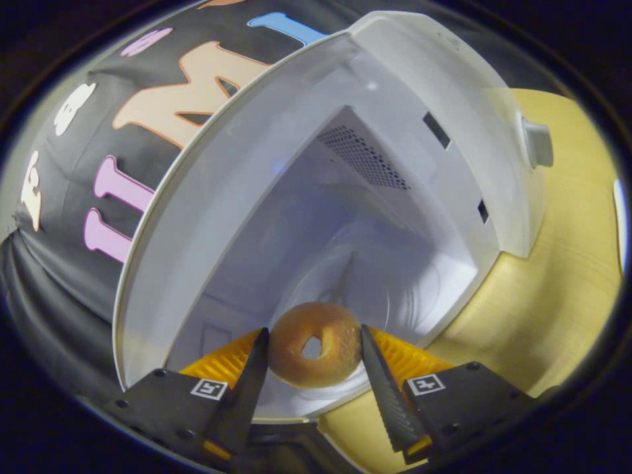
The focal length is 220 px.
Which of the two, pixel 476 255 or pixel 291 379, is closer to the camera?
pixel 291 379

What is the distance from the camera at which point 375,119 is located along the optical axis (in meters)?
0.07

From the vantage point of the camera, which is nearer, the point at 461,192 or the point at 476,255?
the point at 461,192

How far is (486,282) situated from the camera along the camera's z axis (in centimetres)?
15.9

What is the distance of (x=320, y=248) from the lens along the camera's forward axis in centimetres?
32.4

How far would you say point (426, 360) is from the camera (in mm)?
80

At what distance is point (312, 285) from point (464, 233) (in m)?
0.21

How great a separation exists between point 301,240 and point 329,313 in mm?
191

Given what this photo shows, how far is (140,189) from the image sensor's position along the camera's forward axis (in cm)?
34.6

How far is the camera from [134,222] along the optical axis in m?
0.36

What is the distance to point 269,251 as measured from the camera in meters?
0.30

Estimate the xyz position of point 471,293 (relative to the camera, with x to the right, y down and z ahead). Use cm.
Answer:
(14.6, 5.9, 15.1)

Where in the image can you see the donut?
(315, 352)

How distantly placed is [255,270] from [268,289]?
0.04 m

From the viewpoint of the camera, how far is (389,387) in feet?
0.21

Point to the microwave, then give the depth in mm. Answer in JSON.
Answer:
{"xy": [390, 197], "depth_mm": 151}

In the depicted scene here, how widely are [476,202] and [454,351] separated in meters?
0.16

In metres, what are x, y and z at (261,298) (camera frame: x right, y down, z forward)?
(-0.085, 0.108, 0.305)

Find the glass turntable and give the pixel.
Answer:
(351, 289)

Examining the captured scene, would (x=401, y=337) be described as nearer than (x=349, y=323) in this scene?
No
